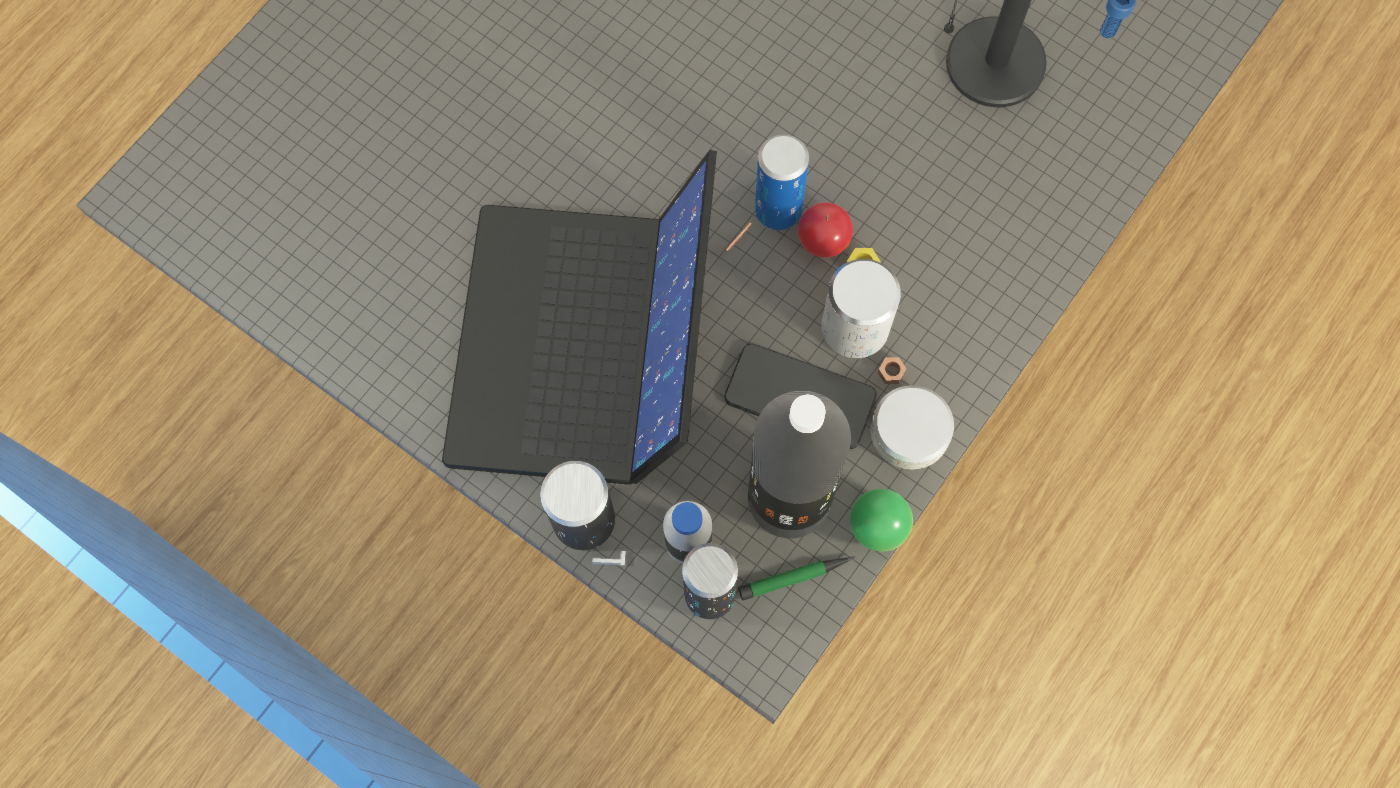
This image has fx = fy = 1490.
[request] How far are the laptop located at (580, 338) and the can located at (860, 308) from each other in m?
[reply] 0.31 meters
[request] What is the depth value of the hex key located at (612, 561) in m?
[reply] 1.54 meters
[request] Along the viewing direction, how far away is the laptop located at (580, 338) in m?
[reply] 1.61 meters
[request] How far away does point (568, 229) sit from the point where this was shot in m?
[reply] 1.65 meters
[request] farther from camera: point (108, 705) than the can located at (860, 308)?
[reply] yep
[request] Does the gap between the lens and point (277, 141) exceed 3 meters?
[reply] nope
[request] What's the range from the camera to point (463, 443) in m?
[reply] 1.58 meters
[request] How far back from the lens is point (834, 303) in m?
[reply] 1.52 meters
